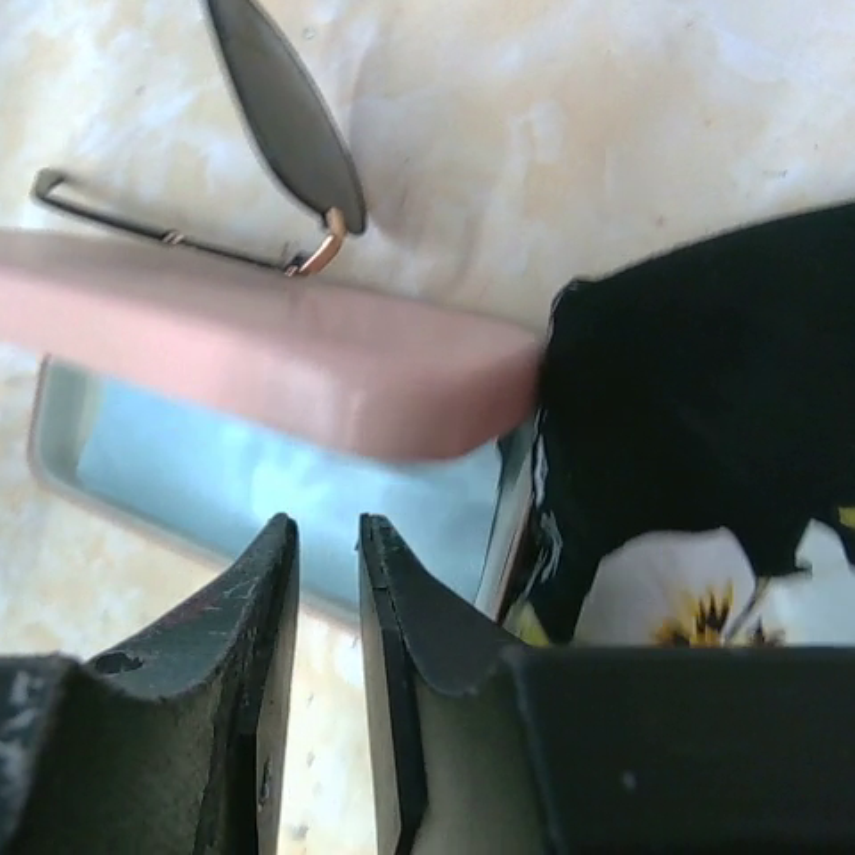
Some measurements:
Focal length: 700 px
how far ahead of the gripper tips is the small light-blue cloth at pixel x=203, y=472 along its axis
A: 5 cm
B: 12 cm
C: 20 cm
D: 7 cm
A
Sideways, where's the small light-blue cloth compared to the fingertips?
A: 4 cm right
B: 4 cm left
B
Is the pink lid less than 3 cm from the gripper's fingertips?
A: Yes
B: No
B
